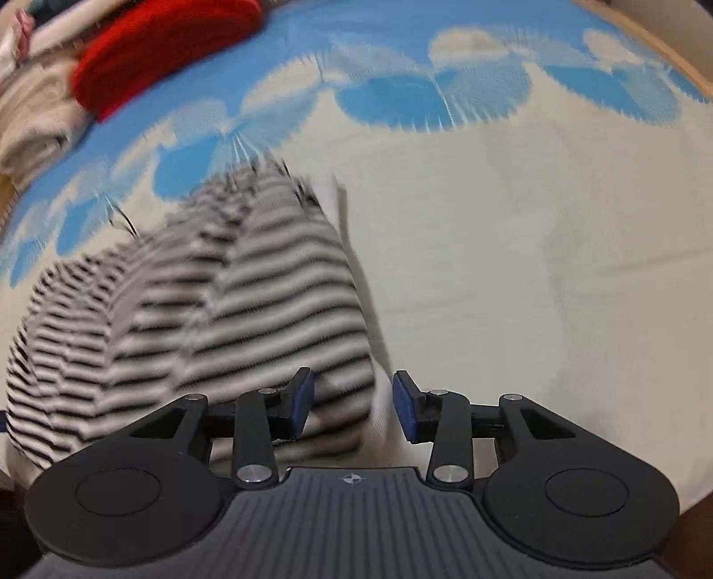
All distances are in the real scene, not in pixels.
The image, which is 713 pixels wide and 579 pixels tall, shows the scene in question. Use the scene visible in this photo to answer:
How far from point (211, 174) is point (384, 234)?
0.252 meters

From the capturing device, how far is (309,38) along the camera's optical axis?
515mm

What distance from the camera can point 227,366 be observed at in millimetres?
163

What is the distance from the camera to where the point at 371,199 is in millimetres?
286

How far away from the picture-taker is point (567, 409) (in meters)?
0.175

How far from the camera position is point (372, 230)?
271 millimetres

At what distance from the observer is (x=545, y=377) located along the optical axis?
0.616 ft

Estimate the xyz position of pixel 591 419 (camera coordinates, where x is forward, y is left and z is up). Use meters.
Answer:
(0.166, -0.156, -0.078)

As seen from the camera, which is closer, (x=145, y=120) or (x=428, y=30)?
(x=428, y=30)

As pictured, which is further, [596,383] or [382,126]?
[382,126]

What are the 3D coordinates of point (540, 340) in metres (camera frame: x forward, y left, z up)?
(0.199, -0.127, -0.028)

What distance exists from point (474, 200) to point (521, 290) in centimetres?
9.0

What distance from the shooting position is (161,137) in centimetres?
47.9

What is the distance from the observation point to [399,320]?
9.13 inches

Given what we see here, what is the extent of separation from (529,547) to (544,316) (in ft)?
0.661

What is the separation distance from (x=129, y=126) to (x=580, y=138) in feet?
2.865

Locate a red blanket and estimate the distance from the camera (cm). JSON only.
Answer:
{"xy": [164, 49], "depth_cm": 56.9}

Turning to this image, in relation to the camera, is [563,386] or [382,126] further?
[382,126]
